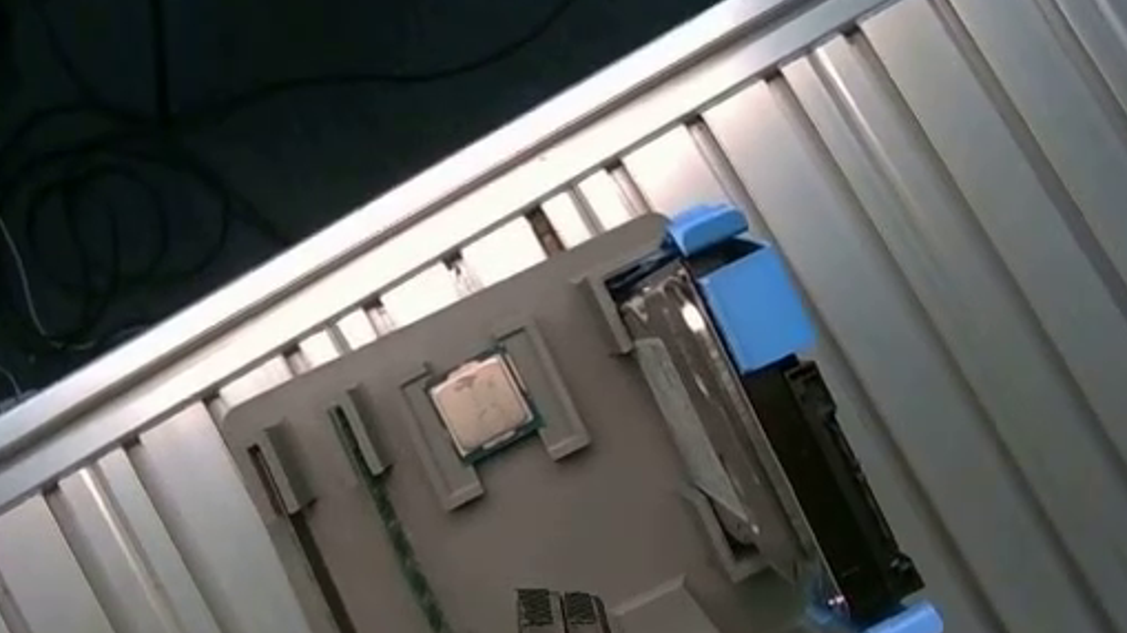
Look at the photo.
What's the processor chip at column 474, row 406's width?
It measures about 0.033 m.

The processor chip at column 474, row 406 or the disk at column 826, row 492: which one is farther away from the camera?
The processor chip is further away.

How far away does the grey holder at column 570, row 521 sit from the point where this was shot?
The camera is 0.359 m from the grey holder at column 570, row 521.

